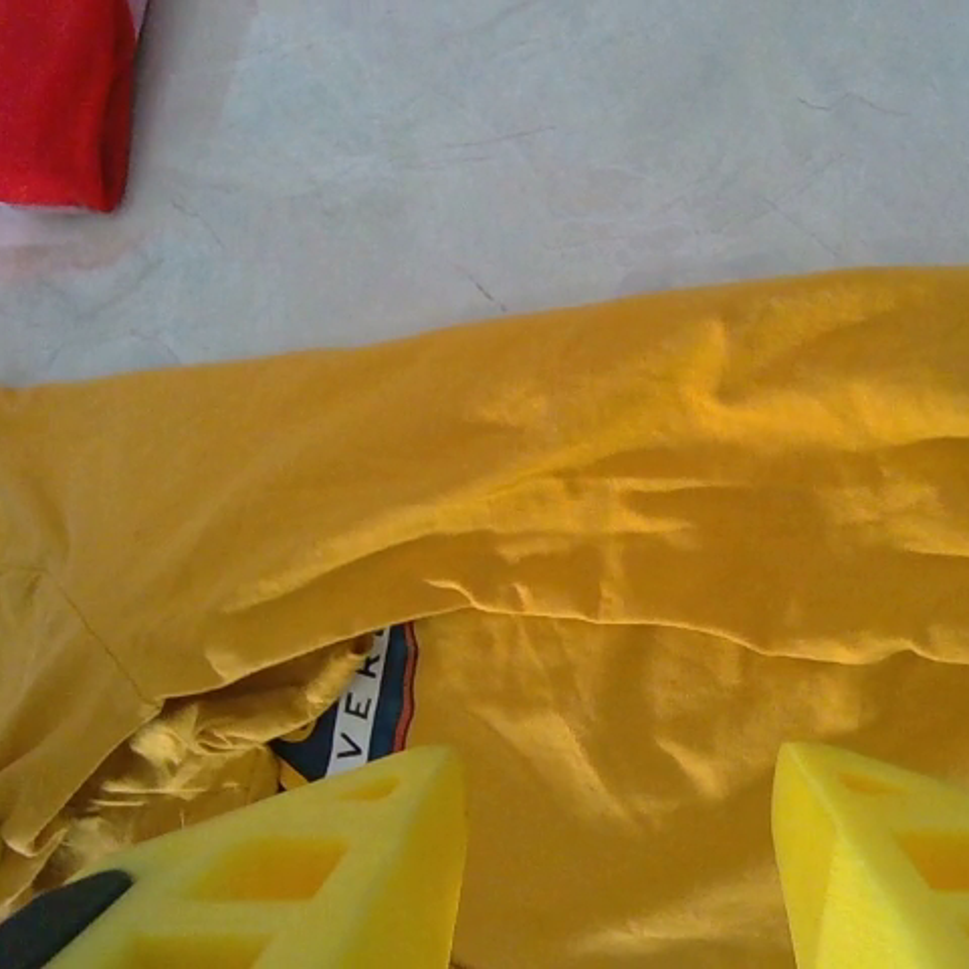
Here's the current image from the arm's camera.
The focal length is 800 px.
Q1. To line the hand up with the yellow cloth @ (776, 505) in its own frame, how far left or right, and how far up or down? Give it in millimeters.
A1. The sideways and vertical offset from the gripper's axis to the yellow cloth @ (776, 505) is 45 millimetres right and 29 millimetres down.

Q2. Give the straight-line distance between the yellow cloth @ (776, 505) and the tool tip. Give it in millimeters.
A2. The Euclidean distance from the gripper fingertips to the yellow cloth @ (776, 505) is 138 millimetres.

